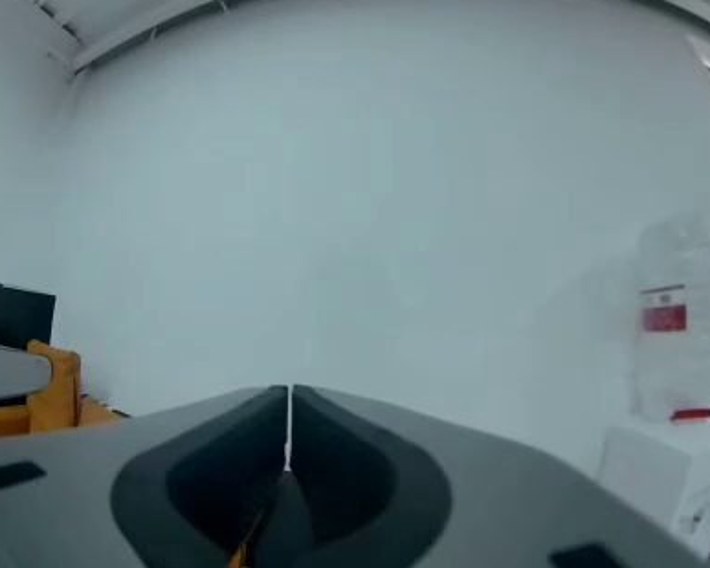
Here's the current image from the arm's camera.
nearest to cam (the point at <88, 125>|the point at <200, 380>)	point at <200, 380>
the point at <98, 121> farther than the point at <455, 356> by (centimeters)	30
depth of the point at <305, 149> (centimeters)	84
